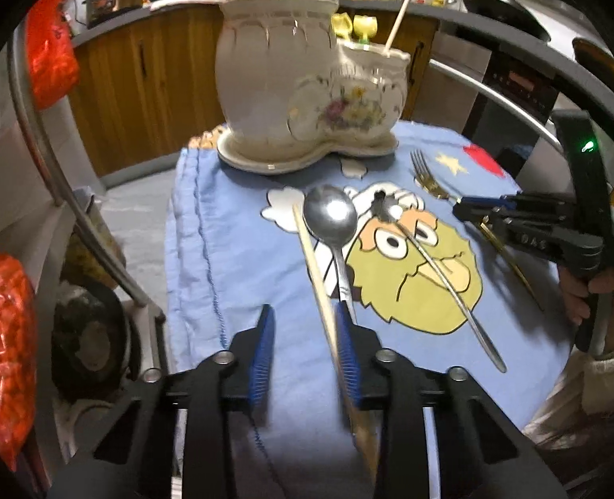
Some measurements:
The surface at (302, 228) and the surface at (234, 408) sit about 13 centimetres from each other.
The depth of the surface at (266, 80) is 13 centimetres.
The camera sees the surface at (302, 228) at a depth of 17 centimetres.
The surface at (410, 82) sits 58 centimetres from the camera.
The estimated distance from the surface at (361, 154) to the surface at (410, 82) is 63 centimetres.
